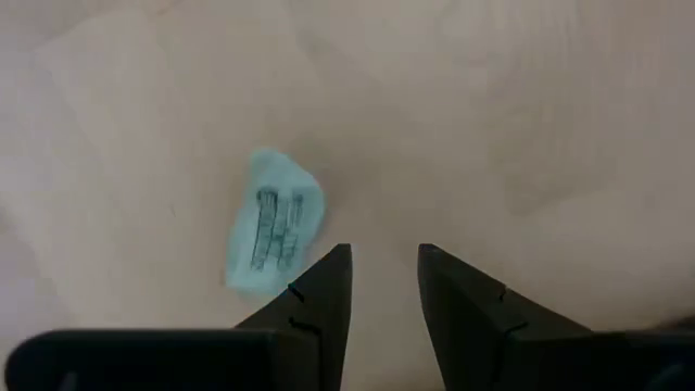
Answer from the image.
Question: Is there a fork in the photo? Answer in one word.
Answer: No

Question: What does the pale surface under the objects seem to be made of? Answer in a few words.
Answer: Light-coloured wood

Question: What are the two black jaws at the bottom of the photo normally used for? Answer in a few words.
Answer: Gripping and picking things up

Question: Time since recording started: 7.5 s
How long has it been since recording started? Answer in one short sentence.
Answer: It has been 7.5 seconds since recording started.

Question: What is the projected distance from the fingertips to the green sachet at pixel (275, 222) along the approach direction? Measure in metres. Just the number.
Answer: 0.031

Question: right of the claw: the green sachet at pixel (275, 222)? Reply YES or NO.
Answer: NO

